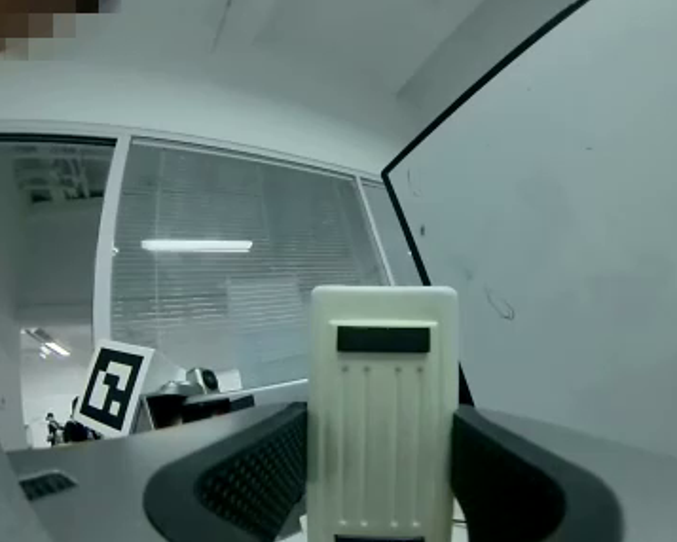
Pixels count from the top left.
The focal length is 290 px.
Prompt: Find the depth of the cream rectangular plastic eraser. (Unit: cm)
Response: approximately 9.0 centimetres

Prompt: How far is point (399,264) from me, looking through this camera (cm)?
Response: approximately 163.0 centimetres

